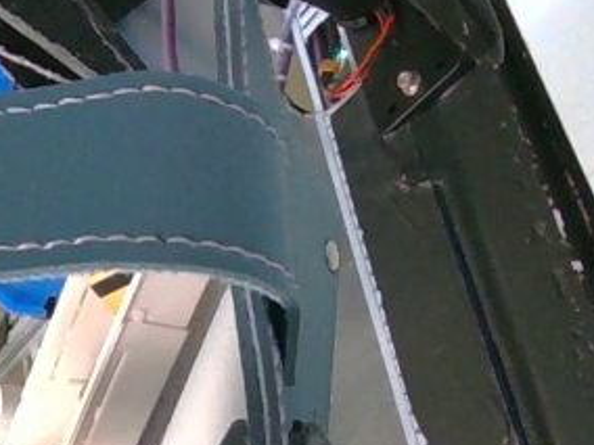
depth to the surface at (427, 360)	472 mm.
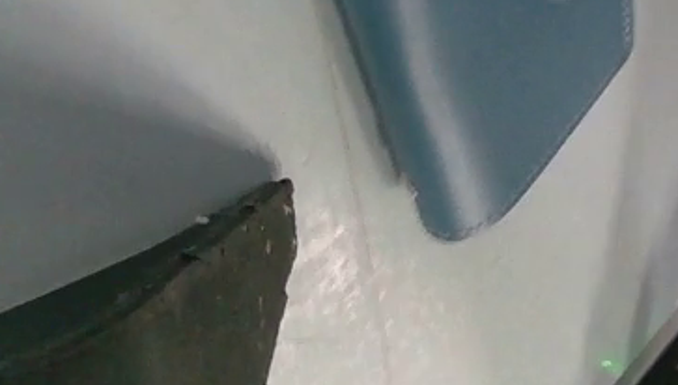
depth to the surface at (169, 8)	119 mm.
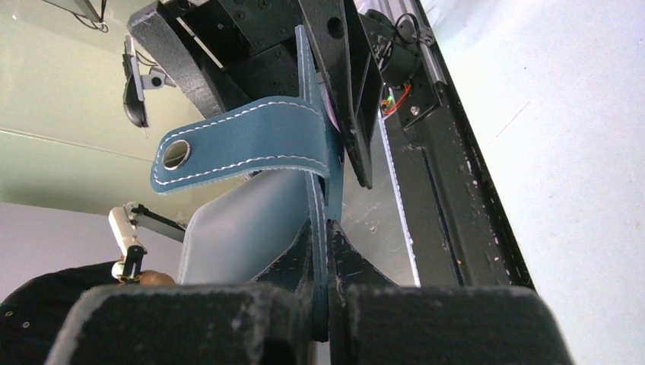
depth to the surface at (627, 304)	275 mm.
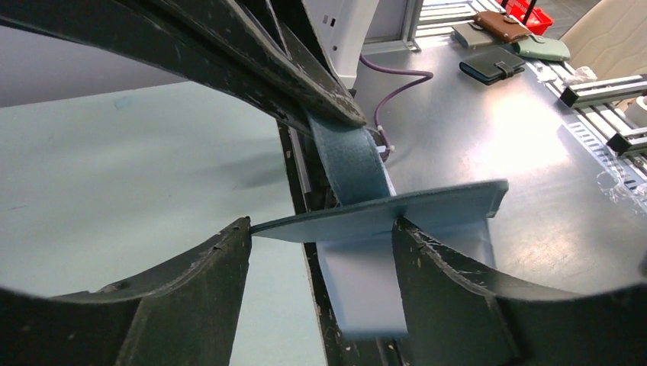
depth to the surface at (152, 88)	631 mm.
